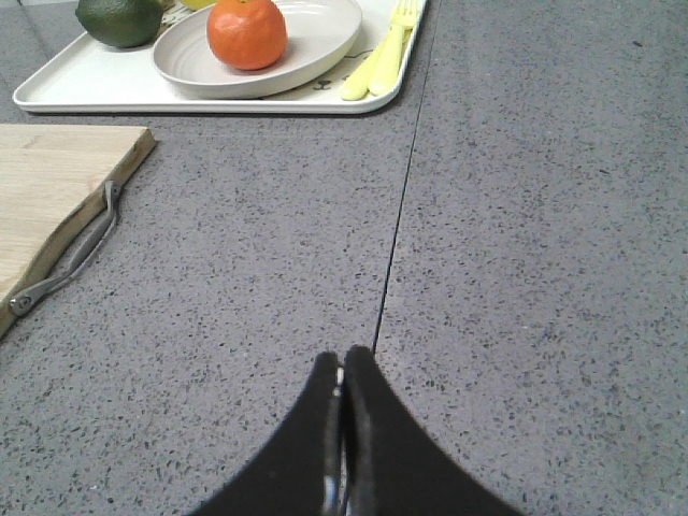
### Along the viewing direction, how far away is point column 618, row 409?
23.4 centimetres.

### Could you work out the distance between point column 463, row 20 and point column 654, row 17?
16.6 centimetres.

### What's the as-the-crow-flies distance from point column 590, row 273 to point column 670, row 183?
9.4 centimetres.

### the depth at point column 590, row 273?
28.7 centimetres.

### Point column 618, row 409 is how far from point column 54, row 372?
28.4 centimetres.

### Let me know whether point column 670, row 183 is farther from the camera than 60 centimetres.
Nope.

